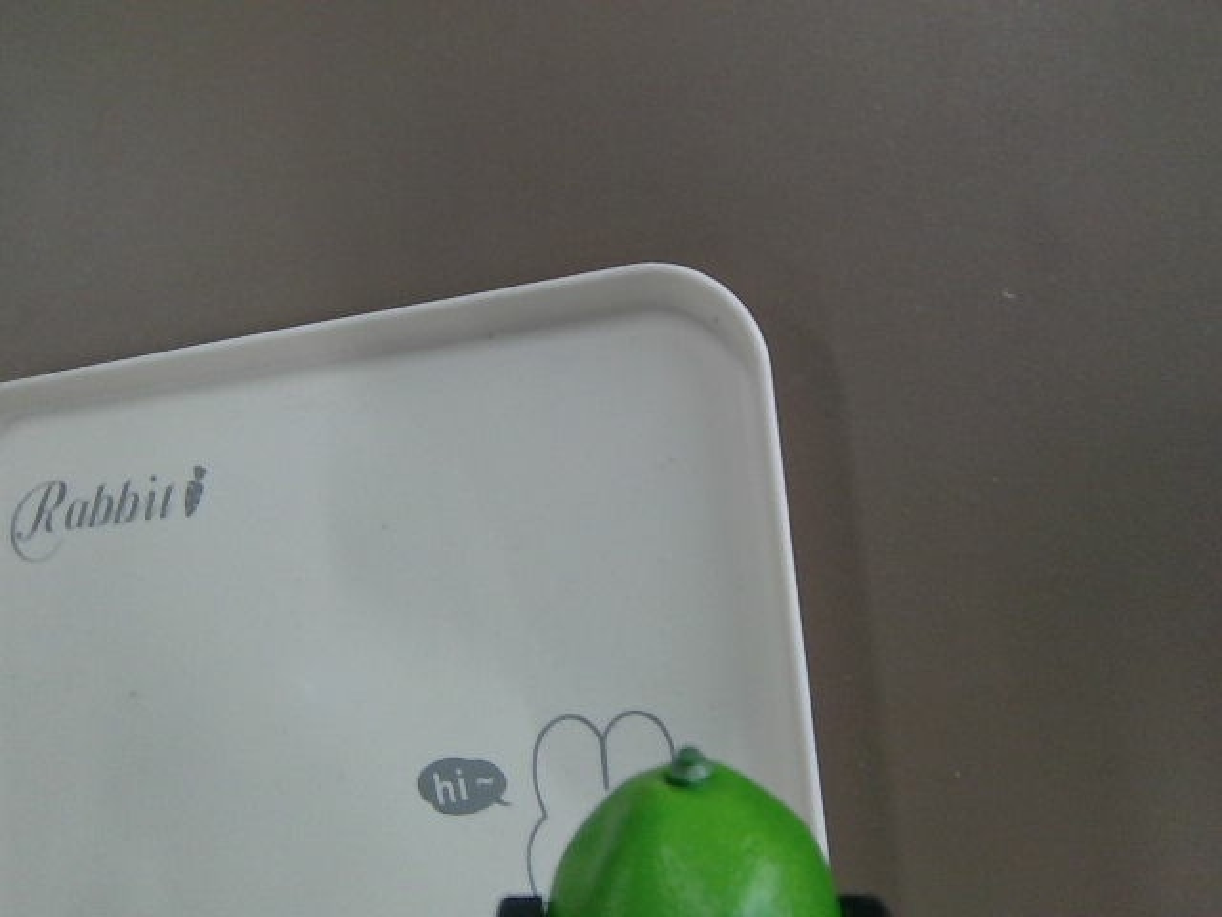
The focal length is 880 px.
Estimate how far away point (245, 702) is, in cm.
28.3
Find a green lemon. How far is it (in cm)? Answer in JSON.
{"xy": [690, 841], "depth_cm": 13.1}
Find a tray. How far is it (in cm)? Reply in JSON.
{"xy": [371, 587], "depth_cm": 27.3}
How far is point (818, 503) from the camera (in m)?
0.236
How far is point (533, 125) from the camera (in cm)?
27.0
